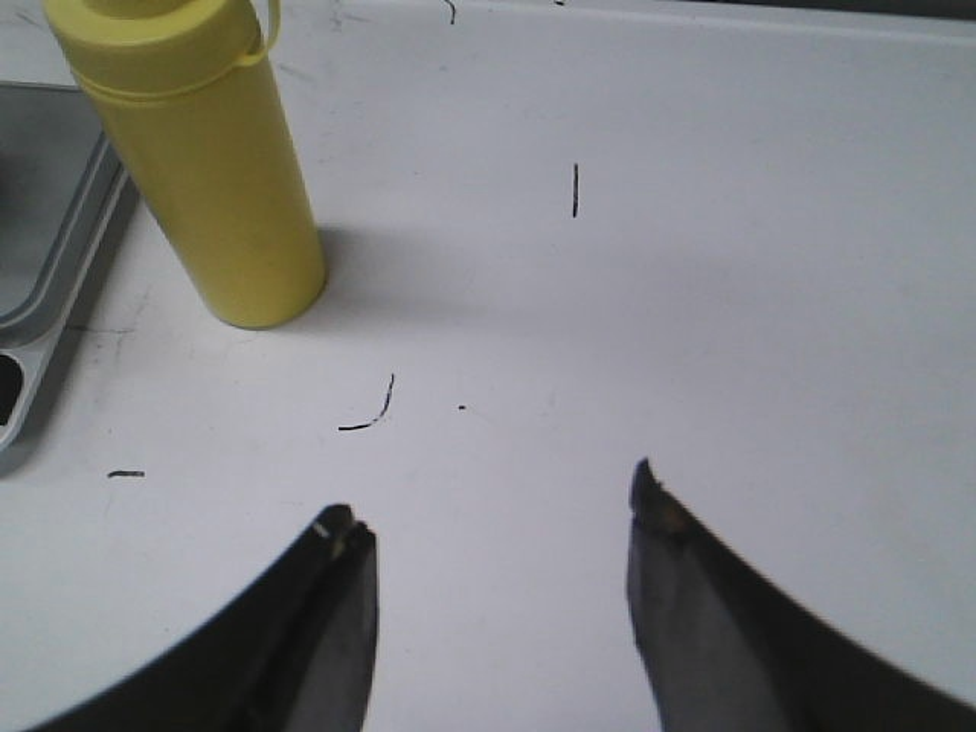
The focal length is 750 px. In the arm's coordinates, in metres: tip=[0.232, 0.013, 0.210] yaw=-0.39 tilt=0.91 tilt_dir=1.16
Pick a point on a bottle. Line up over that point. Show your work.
Bottle: pixel (174, 72)
Going straight down, the gripper lands at: (493, 708)
Error right in the picture ≈ -0.097 m
Error up in the picture ≈ 0.165 m
Picture right, in the arm's axes = (cos(yaw), sin(yaw)) = (cos(-0.39), sin(-0.39)) = (0.925, -0.380)
Picture up, in the arm's axes = (-sin(yaw), cos(yaw)) = (0.380, 0.925)
Move = error right × picture right + error up × picture up = -0.097 × (0.925, -0.380) + 0.165 × (0.380, 0.925) = (-0.027, 0.189) m
Target = tip + move = (0.232, 0.013) + (-0.027, 0.189) = (0.205, 0.202) m
Length of the move = √((-0.027)² + 0.189²) = 0.191 m
Lined up before moving (within 0.02 m)? 0.191 ≥ 0.02, so no
